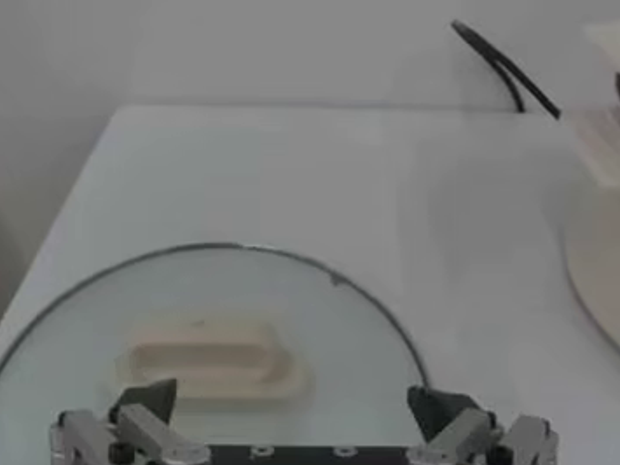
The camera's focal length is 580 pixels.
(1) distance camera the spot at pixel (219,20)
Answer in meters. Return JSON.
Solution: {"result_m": 0.586}
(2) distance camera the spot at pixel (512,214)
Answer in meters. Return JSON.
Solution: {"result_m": 0.517}
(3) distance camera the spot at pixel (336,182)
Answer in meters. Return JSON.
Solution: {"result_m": 0.542}
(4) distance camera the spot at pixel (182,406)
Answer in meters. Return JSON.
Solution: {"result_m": 0.345}
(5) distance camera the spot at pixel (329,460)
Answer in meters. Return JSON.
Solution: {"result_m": 0.159}
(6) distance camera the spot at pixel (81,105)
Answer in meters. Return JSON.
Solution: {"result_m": 0.639}
